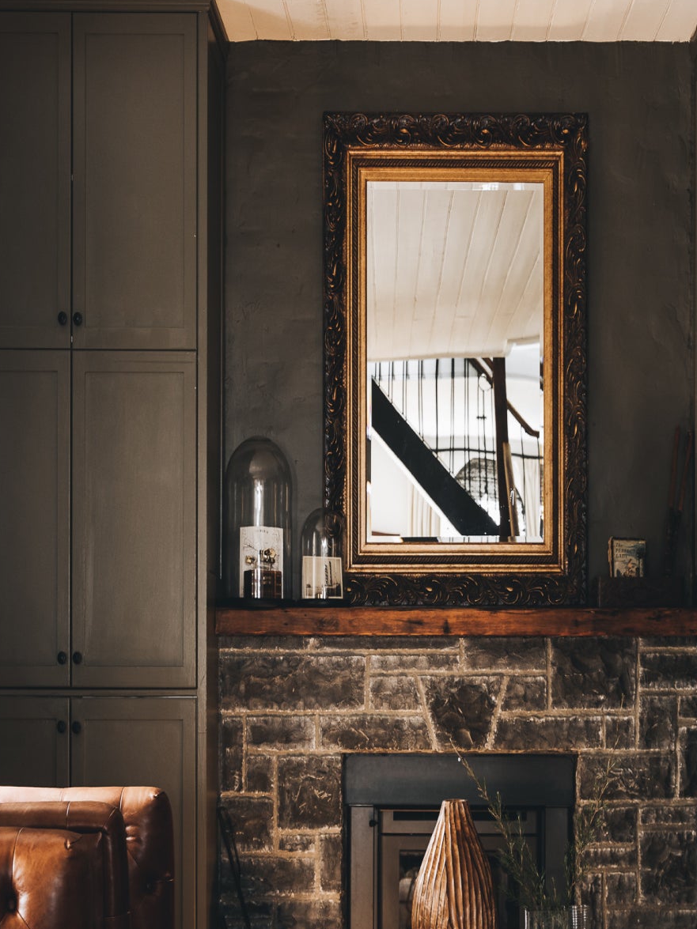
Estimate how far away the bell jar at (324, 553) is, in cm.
388.5
